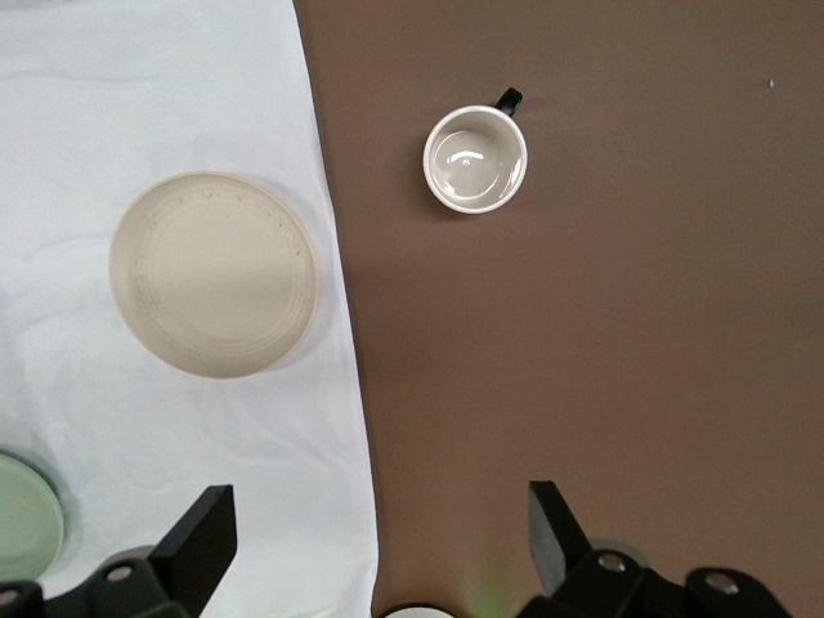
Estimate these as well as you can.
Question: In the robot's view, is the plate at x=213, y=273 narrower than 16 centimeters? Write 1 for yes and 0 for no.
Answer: 0

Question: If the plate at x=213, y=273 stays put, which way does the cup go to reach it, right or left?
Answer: Left.

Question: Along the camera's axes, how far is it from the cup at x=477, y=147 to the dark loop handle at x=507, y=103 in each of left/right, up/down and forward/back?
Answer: 2.6 centimeters to the right, 3.1 centimeters up, 3.9 centimeters back.

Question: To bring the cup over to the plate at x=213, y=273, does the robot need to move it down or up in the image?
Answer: Down.

